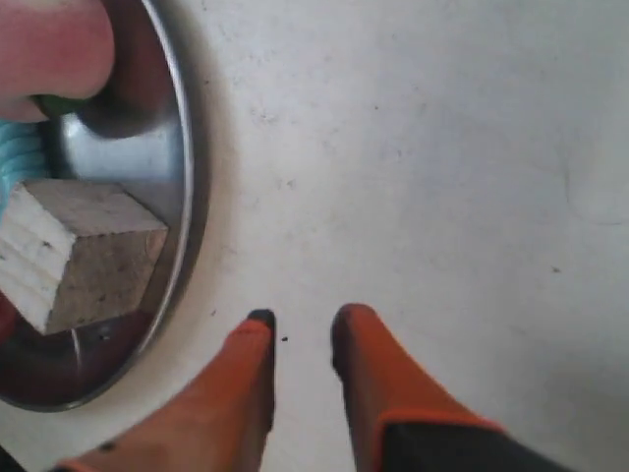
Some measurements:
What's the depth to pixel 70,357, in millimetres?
It's roughly 272 millimetres from the lens.
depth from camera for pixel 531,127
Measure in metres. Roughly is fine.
Depth: 0.16 metres.
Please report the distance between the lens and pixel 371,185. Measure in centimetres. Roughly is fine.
It's roughly 18 centimetres from the lens.
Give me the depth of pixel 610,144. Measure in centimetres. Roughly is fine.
15 centimetres, roughly.
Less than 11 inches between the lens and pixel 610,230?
yes
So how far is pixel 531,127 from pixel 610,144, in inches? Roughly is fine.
approx 1 inch
